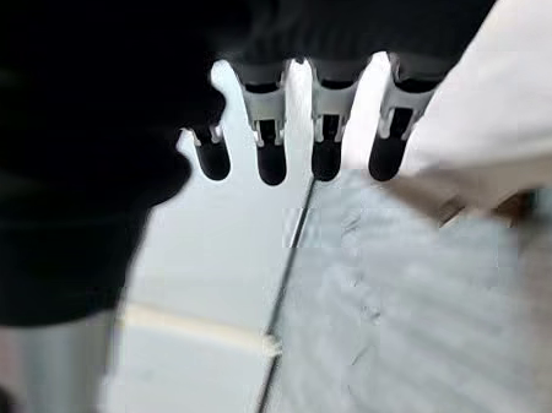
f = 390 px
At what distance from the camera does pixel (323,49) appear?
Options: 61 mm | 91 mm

91 mm

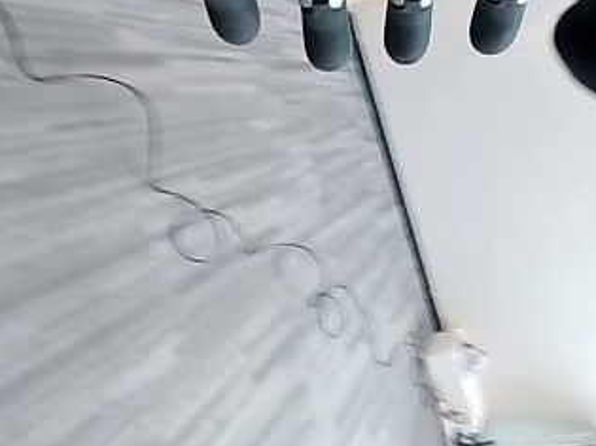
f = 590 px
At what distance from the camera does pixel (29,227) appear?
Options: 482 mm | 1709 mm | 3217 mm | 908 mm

908 mm

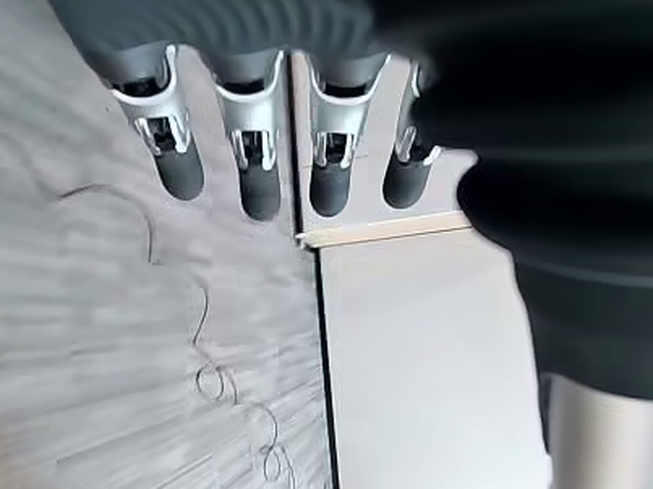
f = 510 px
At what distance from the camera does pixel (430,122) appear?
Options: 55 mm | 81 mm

81 mm

